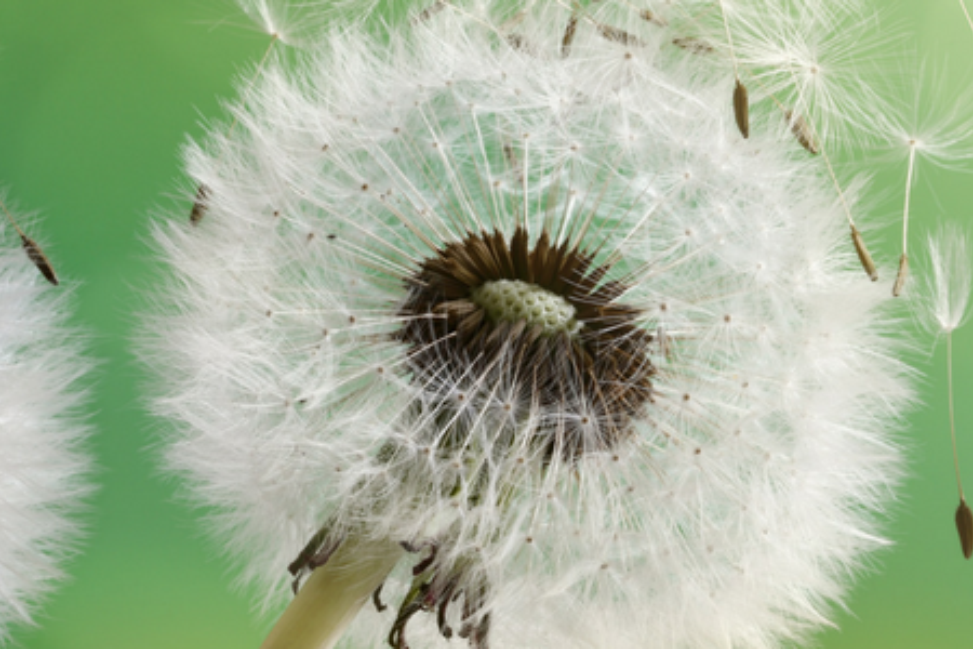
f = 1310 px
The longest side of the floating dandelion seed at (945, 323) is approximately 1.8cm.
